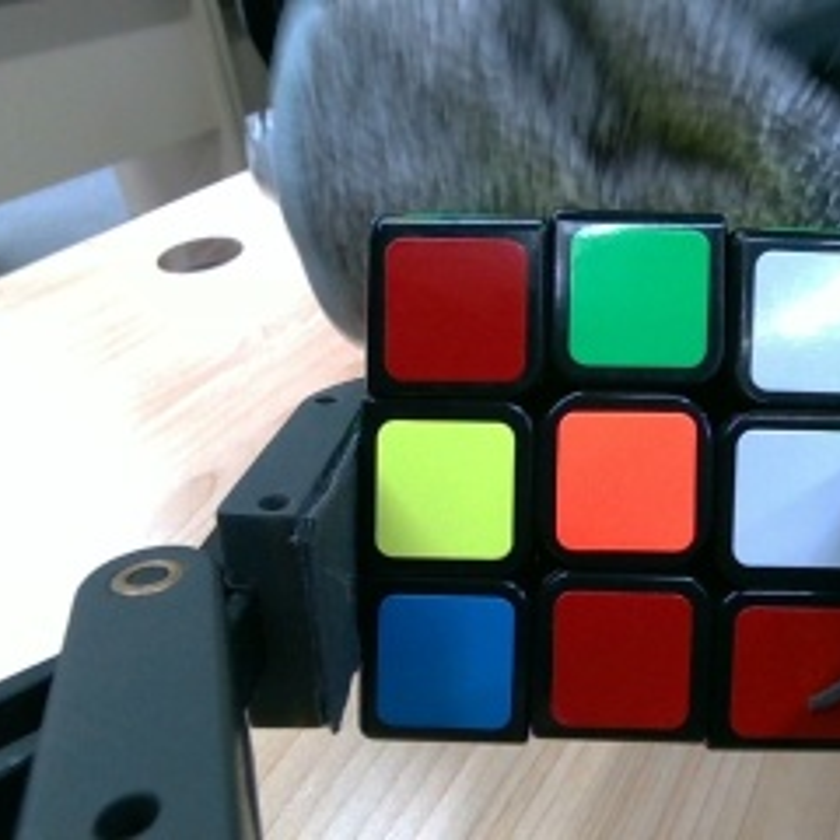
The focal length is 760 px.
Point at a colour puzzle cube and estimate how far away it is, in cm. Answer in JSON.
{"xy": [635, 362], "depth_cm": 8.7}
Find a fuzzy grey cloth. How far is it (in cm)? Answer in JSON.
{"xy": [470, 106], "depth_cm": 11.8}
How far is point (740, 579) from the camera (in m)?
0.09
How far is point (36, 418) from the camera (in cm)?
32.0
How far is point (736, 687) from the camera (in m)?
0.09
